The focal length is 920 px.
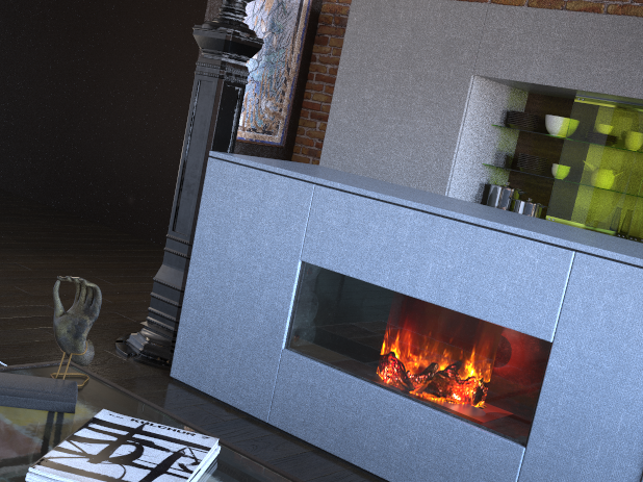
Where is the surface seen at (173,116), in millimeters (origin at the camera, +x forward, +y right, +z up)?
(6064, -972, 816)

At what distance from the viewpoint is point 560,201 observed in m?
5.21

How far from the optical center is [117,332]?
3.81m

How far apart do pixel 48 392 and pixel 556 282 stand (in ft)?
4.45

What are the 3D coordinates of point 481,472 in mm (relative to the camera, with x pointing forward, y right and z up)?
(2551, 444, -643)

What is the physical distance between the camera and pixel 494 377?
2.55m

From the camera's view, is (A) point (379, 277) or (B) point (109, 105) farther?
(B) point (109, 105)

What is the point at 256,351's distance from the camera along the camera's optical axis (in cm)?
307

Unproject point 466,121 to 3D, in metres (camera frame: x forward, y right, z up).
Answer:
(5.25, 0.82, 0.67)

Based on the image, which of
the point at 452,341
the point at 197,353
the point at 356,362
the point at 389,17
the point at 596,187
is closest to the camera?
the point at 452,341

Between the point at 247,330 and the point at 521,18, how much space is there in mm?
2769

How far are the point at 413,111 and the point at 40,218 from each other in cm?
265

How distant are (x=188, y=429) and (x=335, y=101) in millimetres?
4229

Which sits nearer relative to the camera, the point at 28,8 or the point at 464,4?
the point at 464,4

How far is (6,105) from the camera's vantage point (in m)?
7.21

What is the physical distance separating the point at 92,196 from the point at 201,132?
329cm

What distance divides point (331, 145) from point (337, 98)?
0.29 m

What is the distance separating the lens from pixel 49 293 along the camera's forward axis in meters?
4.24

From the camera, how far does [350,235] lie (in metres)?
2.84

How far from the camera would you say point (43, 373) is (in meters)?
1.88

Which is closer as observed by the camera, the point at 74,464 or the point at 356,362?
the point at 74,464

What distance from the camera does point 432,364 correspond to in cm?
268

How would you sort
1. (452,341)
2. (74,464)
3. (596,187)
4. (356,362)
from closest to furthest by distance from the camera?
(74,464) < (452,341) < (356,362) < (596,187)
